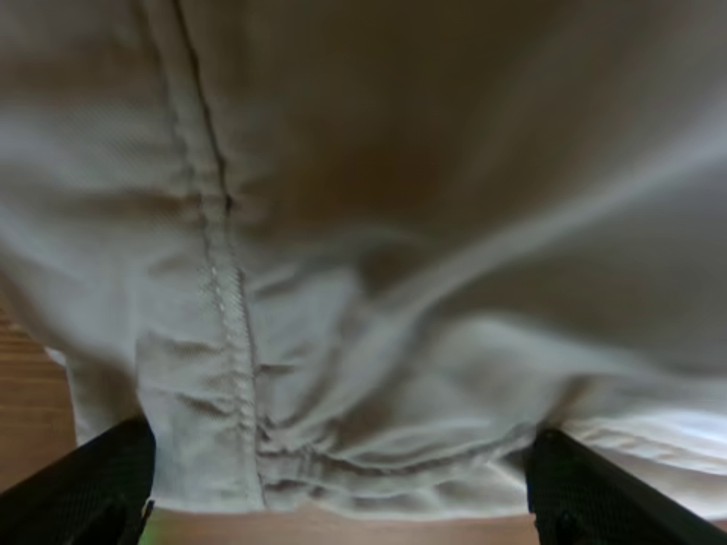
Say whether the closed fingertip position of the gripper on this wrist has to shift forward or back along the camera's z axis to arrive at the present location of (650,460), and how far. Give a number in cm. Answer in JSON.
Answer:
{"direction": "forward", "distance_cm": 2.3}

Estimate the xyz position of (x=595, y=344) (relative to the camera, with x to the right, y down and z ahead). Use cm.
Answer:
(4.2, 1.3, 9.0)

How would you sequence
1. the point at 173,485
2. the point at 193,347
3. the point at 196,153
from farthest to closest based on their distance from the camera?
the point at 173,485
the point at 193,347
the point at 196,153

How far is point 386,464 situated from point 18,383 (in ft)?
0.290

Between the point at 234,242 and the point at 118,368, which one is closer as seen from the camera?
the point at 234,242

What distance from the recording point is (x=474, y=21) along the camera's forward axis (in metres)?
0.056

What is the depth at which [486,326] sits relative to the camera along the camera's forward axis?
85mm

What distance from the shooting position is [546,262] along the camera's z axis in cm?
7.9

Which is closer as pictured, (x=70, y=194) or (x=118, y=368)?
(x=70, y=194)

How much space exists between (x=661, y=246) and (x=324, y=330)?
5.6 centimetres

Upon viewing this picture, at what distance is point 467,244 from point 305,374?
0.040 meters

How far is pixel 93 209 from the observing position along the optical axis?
71 mm

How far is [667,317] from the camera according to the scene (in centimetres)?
8.8

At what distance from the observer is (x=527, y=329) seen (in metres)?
0.086

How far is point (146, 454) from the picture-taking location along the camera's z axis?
9.2 centimetres

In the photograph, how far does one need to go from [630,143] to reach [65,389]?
0.409ft

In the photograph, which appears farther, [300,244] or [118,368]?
[118,368]

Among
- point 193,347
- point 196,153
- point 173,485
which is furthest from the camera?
point 173,485

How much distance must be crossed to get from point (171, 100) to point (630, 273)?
0.074 m

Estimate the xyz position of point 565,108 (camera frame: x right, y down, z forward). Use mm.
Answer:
(25, -21, 62)

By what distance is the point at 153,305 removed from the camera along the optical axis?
0.082m

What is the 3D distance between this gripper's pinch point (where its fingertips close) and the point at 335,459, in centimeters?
1.9

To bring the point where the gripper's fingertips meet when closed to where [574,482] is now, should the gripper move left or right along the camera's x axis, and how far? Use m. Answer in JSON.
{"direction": "right", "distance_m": 0.038}

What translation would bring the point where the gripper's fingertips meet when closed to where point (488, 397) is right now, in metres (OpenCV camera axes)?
(0.029, -0.009, 0.003)

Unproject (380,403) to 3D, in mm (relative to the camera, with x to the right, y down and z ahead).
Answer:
(3, 26, 98)

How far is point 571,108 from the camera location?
0.205ft

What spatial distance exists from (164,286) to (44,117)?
0.030 meters
